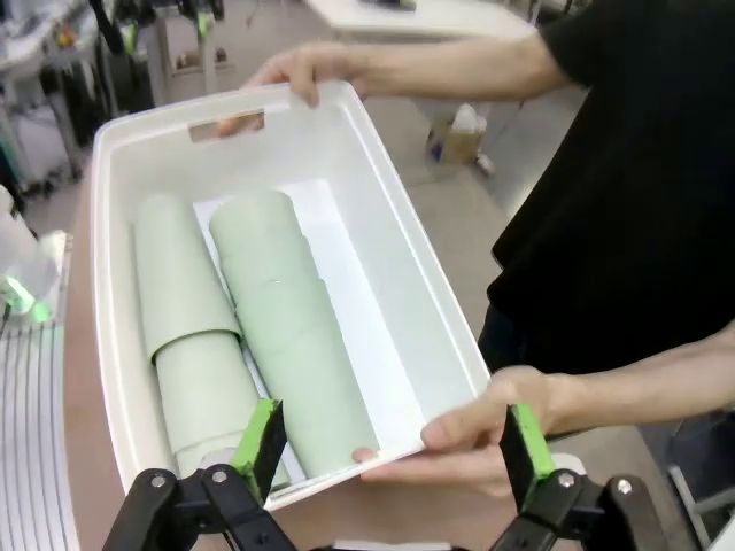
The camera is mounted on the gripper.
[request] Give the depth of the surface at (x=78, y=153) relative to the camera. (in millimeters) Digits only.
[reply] 1863
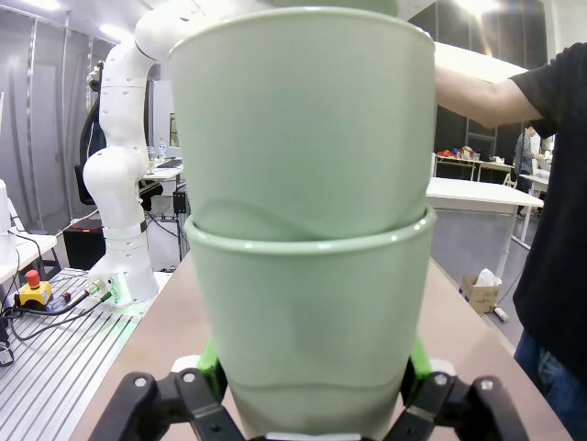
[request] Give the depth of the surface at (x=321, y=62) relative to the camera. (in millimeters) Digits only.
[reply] 61
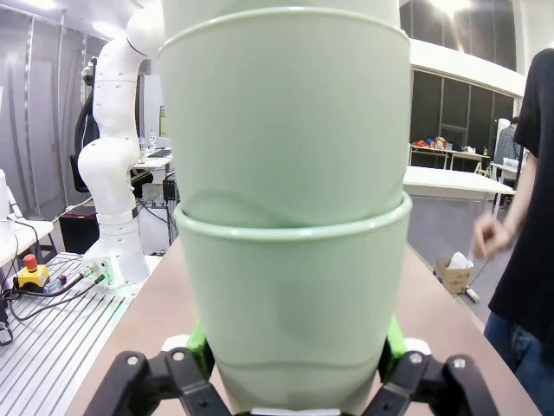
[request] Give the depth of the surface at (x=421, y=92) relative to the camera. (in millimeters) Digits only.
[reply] 5072
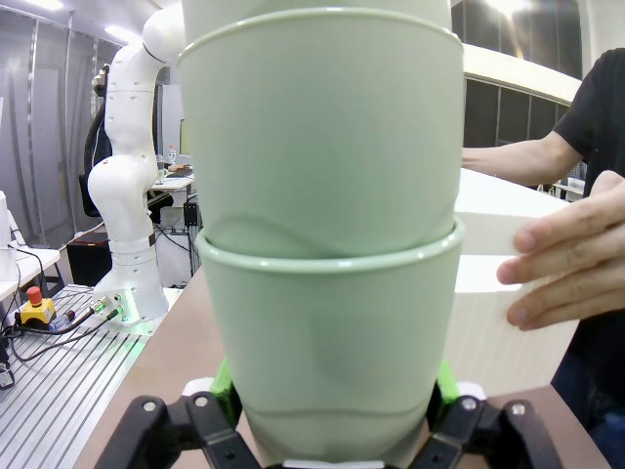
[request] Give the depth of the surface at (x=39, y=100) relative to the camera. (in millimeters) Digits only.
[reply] 2574
